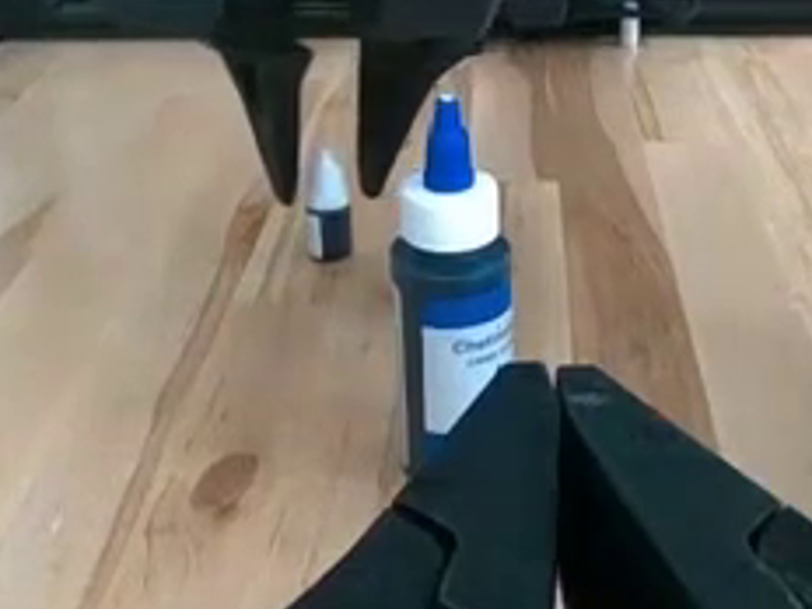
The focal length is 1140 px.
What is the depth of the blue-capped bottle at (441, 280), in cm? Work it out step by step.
Real size ≈ 3.1 cm
Edge pixels: (397, 283), (509, 276)
Size in the image = sqrt((509 - 397)^2 + (283 - 276)^2) = 112 px
Depth = focal length * real size / size in the image = 1140 * 3.1 / 112 = 31.6 cm
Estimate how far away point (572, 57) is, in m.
0.702
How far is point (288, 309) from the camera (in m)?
0.443
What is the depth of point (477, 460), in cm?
8.2
